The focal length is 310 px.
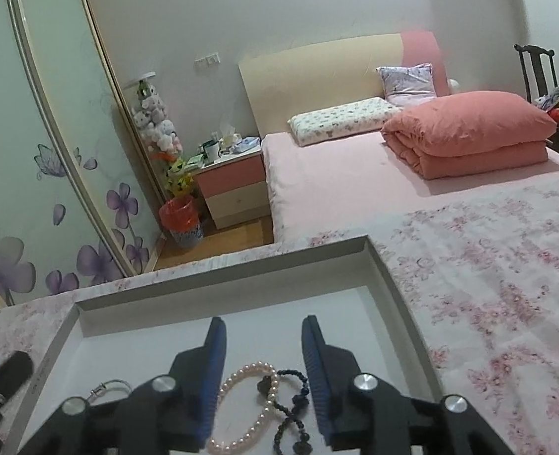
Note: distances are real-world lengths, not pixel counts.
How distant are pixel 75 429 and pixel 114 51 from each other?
2.441 meters

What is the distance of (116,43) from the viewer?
1.696m

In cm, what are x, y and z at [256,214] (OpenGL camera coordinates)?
(-15.2, 8.8, -203.5)

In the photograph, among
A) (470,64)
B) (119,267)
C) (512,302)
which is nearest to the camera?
(512,302)

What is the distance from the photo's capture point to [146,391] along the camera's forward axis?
0.067 m

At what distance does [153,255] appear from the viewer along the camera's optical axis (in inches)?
76.15

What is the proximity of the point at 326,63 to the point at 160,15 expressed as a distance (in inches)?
48.12

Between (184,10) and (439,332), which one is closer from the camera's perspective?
(439,332)

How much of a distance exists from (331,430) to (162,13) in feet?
7.807

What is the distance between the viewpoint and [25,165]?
0.962 metres

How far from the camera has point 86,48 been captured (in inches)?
58.71

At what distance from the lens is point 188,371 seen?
0.079 metres

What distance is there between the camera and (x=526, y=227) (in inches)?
9.98

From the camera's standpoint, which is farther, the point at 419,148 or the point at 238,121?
the point at 238,121

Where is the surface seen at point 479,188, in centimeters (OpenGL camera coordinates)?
(71.0, 15.2, -91.3)

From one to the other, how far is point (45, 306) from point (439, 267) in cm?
53.5

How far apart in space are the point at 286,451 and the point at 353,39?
2240 mm

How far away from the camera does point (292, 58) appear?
1.843 m

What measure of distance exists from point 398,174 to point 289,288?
3.322ft

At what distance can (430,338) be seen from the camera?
7.54 inches

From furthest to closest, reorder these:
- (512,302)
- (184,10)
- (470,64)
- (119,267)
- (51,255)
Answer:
(470,64)
(184,10)
(119,267)
(51,255)
(512,302)

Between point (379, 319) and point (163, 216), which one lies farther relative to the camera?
point (163, 216)

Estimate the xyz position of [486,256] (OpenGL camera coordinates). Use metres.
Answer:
(0.196, -0.023, -0.240)
